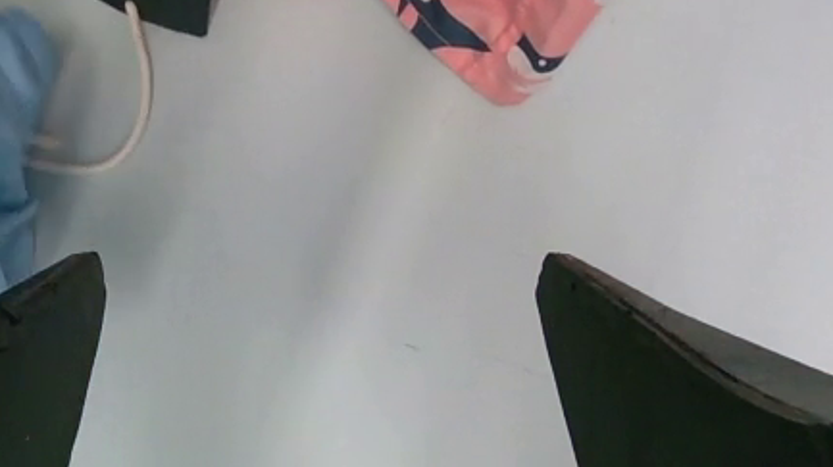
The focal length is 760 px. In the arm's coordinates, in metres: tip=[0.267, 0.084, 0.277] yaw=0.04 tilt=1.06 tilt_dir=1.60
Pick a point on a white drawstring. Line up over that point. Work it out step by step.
White drawstring: pixel (45, 141)
Going straight down, the gripper lands at: (315, 291)
Offset right in the image ~ -0.149 m
Offset up in the image ~ 0.082 m
Image right, in the arm's axes = (cos(yaw), sin(yaw)) = (cos(0.04), sin(0.04)) = (0.999, 0.040)
Image up, in the arm's axes = (-sin(yaw), cos(yaw)) = (-0.040, 0.999)
Move = offset right * image right + offset up * image up = -0.149 * (0.999, 0.040) + 0.082 * (-0.040, 0.999) = (-0.152, 0.076) m
Goal = tip + move = (0.267, 0.084) + (-0.152, 0.076) = (0.115, 0.160) m
Distance to move = sqrt((-0.152)**2 + 0.076**2) = 0.170 m
Lined up before the move (within 0.02 m)? 0.170 >= 0.02, so no
